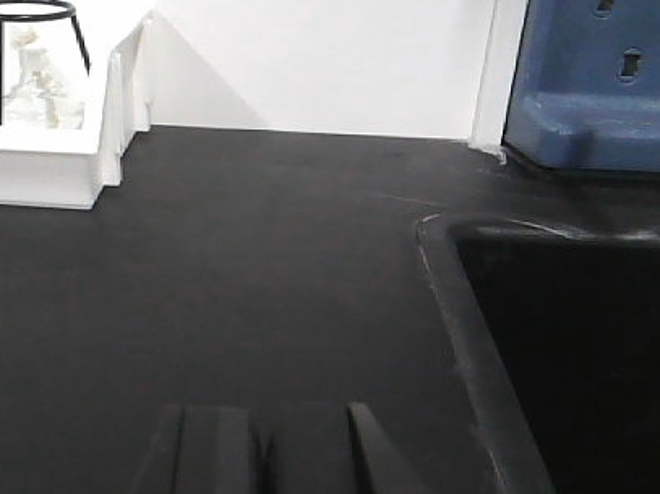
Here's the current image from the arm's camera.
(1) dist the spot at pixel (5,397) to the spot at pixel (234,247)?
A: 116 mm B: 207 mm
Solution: B
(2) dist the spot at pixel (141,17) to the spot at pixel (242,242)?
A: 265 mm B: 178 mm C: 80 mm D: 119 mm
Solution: A
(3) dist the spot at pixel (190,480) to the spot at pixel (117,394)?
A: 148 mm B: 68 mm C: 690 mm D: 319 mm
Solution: D
